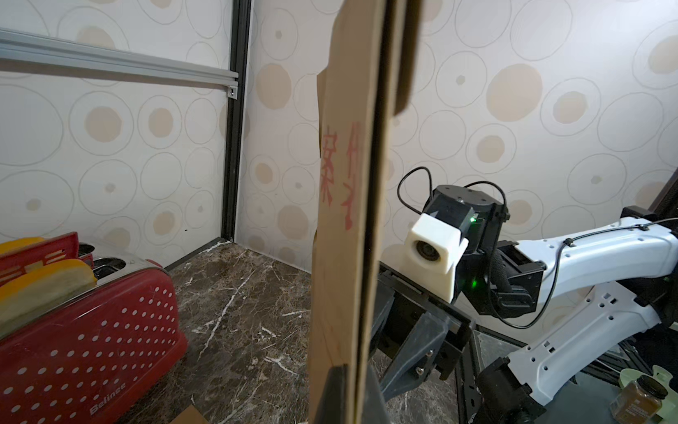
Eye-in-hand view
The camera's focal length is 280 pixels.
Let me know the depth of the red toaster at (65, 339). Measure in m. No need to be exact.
Around 0.31m.

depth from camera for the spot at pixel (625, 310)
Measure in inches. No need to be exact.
14in, roughly.

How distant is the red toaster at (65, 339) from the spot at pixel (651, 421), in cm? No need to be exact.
My estimate is 101cm.

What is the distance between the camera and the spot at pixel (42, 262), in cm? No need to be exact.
That's 33cm.

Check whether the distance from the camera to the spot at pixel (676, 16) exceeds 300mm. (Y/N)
Y.

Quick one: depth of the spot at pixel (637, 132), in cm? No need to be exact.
That's 53cm.

